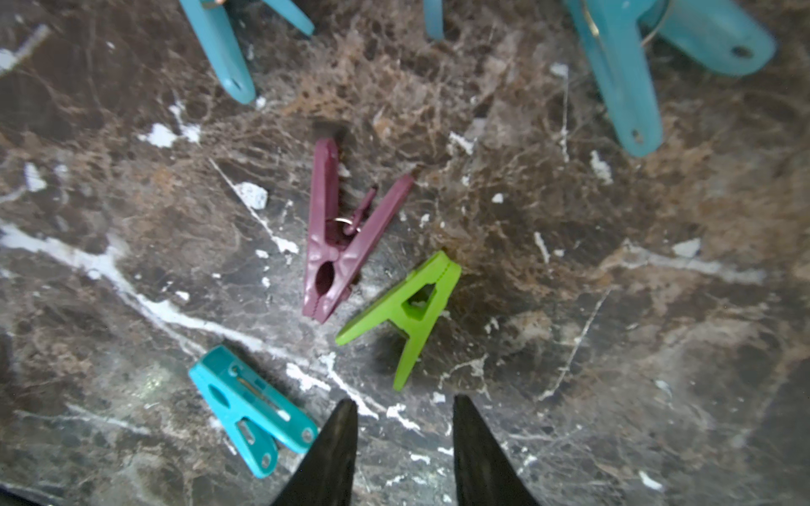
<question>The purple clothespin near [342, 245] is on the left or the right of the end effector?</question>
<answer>left</answer>
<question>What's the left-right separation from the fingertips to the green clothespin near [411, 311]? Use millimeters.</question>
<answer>right by 2 millimetres</answer>
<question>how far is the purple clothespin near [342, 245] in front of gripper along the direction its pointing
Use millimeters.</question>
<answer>21 millimetres</answer>
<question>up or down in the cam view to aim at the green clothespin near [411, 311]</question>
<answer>up</answer>
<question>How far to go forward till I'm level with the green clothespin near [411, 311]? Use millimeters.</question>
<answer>15 millimetres</answer>
